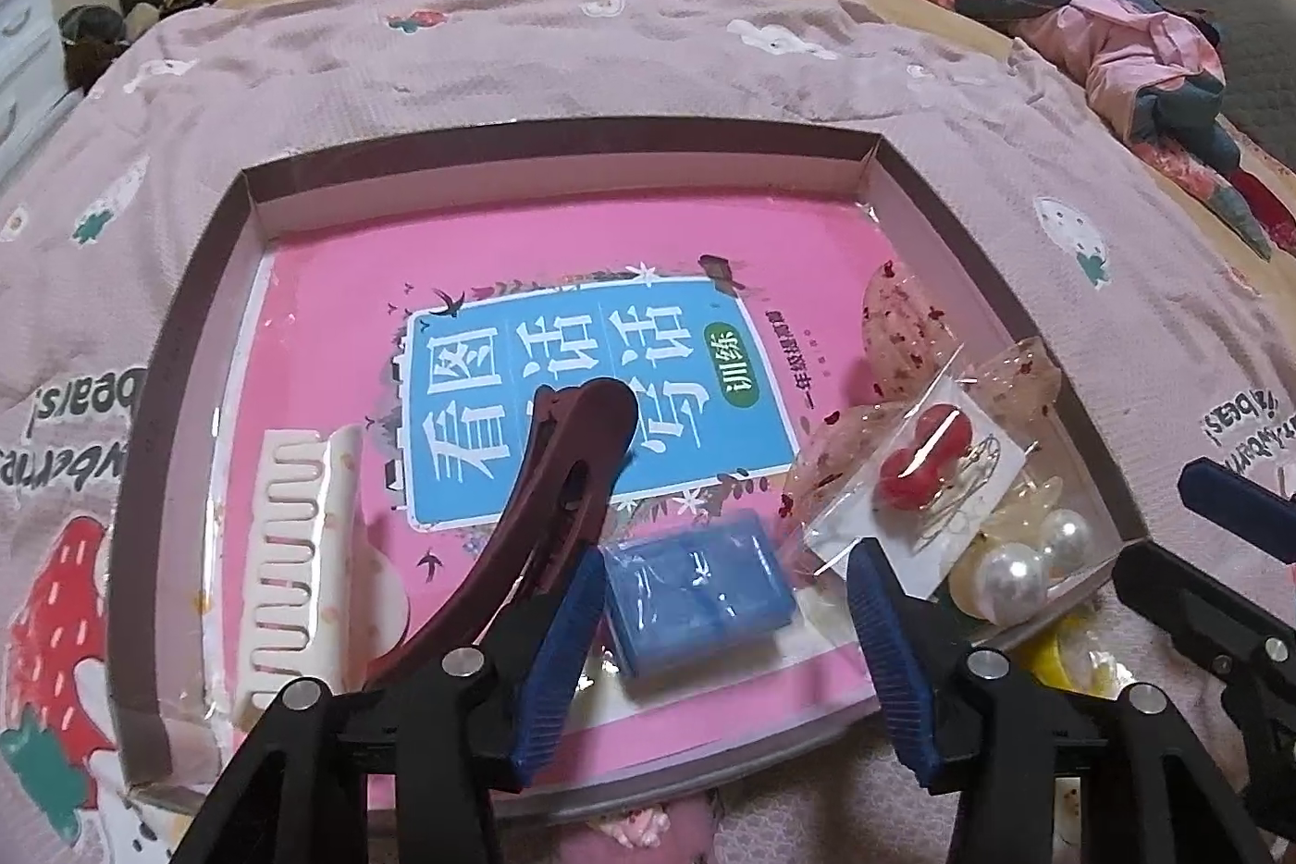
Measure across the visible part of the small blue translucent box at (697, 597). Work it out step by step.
Real size ≈ 3.0 cm
Endpoints: (681, 530), (711, 653)
Apparent size = √((711 - 681)² + (653 - 530)²) = 127 px
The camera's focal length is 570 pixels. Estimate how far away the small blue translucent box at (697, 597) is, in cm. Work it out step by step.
Distance from the camera = focal length · real size / apparent size = 570 · 3.0 / 127 = 13.5 cm
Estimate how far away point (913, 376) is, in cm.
17.5
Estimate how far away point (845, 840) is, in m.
0.12
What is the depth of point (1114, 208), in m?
0.35
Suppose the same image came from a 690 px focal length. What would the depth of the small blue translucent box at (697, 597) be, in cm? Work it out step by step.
Distance from the camera = focal length · real size / apparent size = 690 · 3.0 / 127 = 16.3 cm
